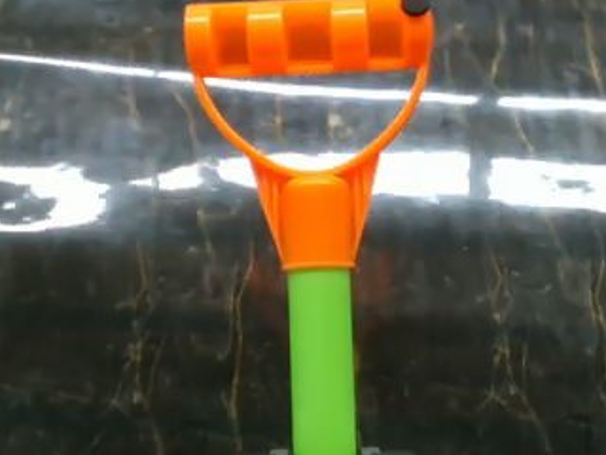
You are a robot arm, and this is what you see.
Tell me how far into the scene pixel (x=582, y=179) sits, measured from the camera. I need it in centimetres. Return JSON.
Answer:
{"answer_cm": 36.8}
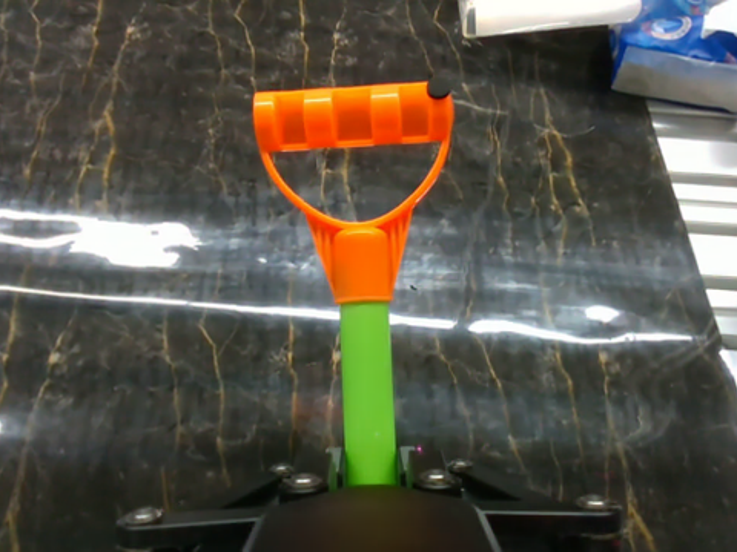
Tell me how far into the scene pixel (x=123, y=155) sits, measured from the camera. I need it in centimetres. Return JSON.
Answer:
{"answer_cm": 44.1}
